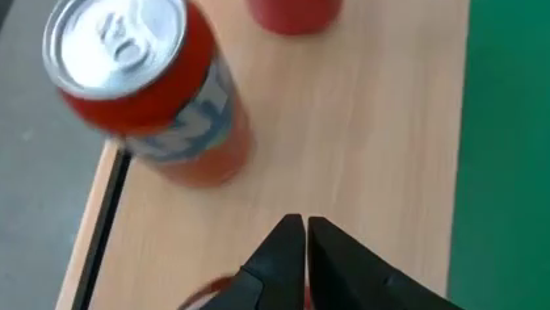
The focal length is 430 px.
The distance from the camera to the point at (19, 202) is 121 cm.
The point at (525, 141) lies at roughly 29 cm from the camera.
Relative to the camera, the point at (64, 260) sits at a depth of 114 cm.
The distance between the lens and the point at (268, 53) is 28 cm.
The range from the camera to the point at (206, 104) is 17 cm.
The camera sees the point at (264, 179) at a depth of 25 cm.
Seen from the camera, the point at (54, 248) lies at a depth of 115 cm.
